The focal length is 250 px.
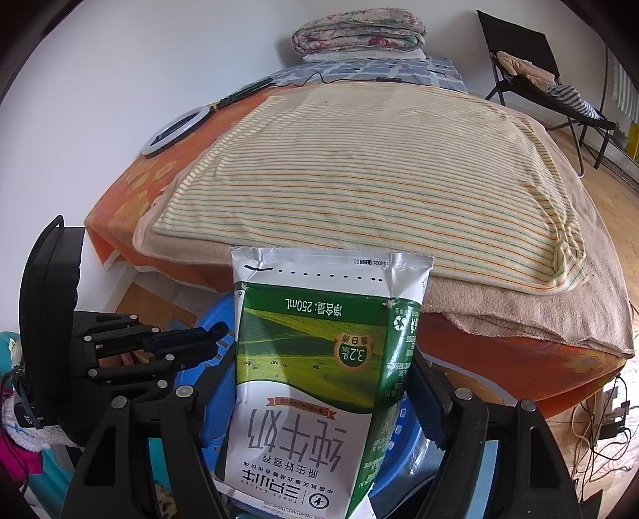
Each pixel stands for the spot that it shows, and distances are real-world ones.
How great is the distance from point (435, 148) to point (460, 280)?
0.191 m

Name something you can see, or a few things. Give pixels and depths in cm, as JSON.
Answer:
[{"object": "milk carton", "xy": [320, 359], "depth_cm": 9.2}]

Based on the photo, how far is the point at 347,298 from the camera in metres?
0.094

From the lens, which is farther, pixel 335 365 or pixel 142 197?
pixel 142 197

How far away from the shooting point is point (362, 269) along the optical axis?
3.88 inches

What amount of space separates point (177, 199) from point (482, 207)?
0.372 metres

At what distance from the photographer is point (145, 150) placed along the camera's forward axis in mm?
520

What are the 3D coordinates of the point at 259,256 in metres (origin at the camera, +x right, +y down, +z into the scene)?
(-0.028, -0.009, 0.108)

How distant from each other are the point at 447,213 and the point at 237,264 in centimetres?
18.7

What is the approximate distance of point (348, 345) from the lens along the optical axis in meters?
0.091

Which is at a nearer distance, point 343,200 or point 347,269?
point 347,269

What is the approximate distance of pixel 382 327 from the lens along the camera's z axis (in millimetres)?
89

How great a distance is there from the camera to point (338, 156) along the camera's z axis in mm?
268

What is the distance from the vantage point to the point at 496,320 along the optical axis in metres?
0.148

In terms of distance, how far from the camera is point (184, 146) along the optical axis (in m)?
0.470

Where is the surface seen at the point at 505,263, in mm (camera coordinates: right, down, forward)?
(153, -12, 164)

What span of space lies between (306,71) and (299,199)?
0.994 m

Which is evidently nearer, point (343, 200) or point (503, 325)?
point (503, 325)
